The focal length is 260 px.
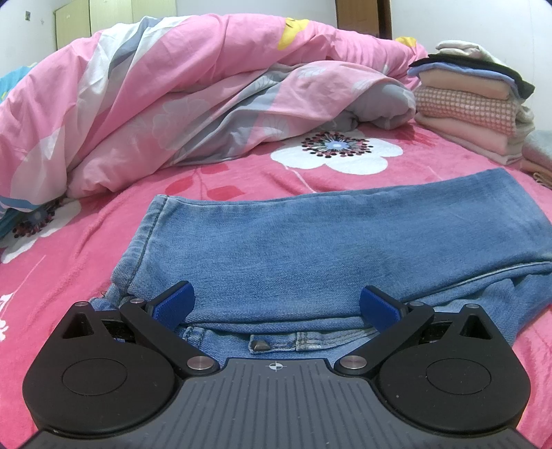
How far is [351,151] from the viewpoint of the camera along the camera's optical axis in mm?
424

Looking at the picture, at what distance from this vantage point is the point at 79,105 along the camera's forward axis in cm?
24.3

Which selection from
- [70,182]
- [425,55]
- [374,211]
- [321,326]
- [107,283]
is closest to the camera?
[321,326]

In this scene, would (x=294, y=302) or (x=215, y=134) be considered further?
(x=215, y=134)

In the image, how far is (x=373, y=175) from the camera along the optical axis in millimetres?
344

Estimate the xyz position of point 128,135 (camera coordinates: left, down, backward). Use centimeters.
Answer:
(21.9, -13.4, -31.8)

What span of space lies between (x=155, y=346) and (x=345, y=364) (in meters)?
0.055

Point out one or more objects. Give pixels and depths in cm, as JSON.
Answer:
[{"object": "bed", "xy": [86, 241], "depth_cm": 25.9}]

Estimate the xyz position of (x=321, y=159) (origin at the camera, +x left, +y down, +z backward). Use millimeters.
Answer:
(-72, -111, -408)

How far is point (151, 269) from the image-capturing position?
0.151 metres

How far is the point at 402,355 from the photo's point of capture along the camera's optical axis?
60mm

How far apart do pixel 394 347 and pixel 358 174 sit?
0.316 meters

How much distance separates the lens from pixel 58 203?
1.118ft

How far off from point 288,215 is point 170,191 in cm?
21.3

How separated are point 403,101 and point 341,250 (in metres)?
0.426

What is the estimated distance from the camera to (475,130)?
0.426 metres

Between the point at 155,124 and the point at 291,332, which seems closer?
the point at 291,332

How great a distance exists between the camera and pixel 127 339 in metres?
0.080
